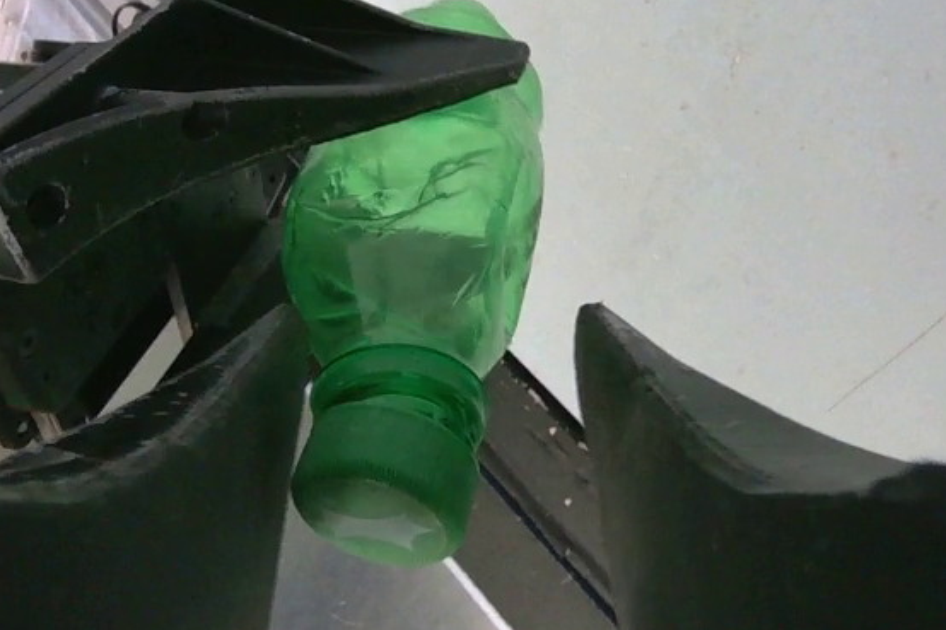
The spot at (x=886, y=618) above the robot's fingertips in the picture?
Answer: No.
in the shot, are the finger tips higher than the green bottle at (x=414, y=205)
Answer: No.
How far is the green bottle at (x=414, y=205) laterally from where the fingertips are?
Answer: Close to 0.5 cm to the left.
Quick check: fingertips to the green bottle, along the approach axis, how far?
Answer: Roughly 1.6 cm.
